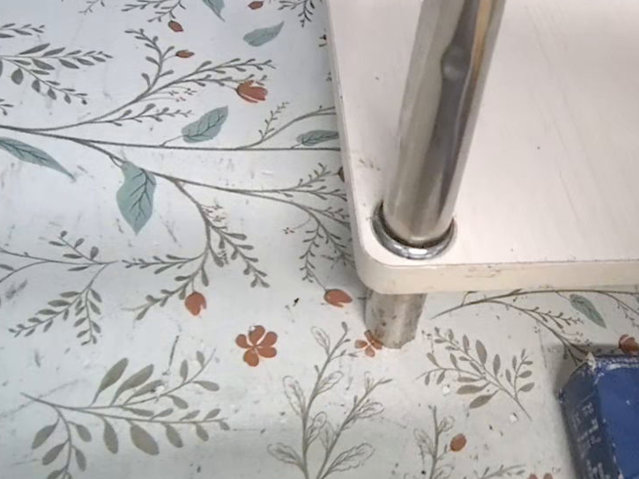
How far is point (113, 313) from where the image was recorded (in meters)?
0.268

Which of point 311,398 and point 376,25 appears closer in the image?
point 311,398

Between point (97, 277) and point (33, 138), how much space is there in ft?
0.267

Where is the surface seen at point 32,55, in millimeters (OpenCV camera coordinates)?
(-133, -84, 359)

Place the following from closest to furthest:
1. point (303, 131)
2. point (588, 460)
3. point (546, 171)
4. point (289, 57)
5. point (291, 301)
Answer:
point (588, 460), point (546, 171), point (291, 301), point (303, 131), point (289, 57)

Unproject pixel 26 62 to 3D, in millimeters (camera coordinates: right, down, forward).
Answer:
(-134, -80, 355)

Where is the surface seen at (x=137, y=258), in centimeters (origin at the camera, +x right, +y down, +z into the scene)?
(-7.1, 0.9, 28.5)

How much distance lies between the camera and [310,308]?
0.272 meters

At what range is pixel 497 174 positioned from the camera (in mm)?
237

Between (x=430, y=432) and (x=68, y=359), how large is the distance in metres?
0.138

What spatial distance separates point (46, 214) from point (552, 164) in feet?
0.706

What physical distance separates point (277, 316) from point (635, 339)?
0.172 meters

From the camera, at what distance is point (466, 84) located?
0.528ft

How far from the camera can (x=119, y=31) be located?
376 millimetres

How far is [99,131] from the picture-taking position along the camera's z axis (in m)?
0.329

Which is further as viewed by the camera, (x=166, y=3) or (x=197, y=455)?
(x=166, y=3)

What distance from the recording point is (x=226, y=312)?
0.884 ft

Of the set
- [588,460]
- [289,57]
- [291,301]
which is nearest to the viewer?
[588,460]

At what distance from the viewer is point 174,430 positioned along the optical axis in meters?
0.238

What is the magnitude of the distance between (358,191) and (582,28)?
18.2 centimetres

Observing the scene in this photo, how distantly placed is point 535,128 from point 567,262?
72mm

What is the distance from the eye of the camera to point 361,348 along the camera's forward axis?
261mm

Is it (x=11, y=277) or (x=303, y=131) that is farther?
(x=303, y=131)
